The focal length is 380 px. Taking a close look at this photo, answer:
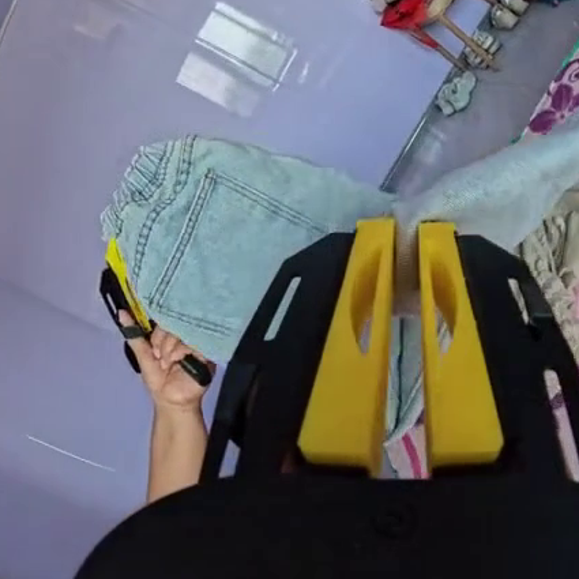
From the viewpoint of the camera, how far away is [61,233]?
2.288 metres

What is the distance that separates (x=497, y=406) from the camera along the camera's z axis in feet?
0.204

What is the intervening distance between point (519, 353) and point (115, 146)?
7.842ft

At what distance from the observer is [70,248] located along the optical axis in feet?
7.638

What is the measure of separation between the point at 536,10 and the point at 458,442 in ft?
6.863

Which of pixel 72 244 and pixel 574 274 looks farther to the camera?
pixel 72 244

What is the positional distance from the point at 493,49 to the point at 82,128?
230.6cm

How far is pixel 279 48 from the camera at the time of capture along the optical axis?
70.47 inches

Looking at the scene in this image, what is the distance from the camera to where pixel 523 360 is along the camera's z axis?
0.067 meters

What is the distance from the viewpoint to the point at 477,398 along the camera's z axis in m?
0.065

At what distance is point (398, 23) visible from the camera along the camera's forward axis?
1.503 metres

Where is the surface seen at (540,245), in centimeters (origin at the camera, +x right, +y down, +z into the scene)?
(25.2, -3.9, 33.2)

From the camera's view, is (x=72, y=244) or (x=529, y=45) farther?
(x=72, y=244)

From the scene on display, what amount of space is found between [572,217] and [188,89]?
2065 millimetres

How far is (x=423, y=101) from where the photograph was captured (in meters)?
1.890

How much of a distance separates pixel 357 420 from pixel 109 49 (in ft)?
7.857

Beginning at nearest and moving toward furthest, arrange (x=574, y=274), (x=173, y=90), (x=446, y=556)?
(x=446, y=556), (x=574, y=274), (x=173, y=90)

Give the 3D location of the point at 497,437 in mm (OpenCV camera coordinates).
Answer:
(34, 27, 58)

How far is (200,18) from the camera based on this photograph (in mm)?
1719

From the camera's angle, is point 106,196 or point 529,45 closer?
point 529,45

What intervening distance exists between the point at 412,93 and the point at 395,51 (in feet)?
0.843

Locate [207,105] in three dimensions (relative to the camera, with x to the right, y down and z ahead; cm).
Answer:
(-48.5, -95.9, 194.8)

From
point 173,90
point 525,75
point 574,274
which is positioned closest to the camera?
point 574,274
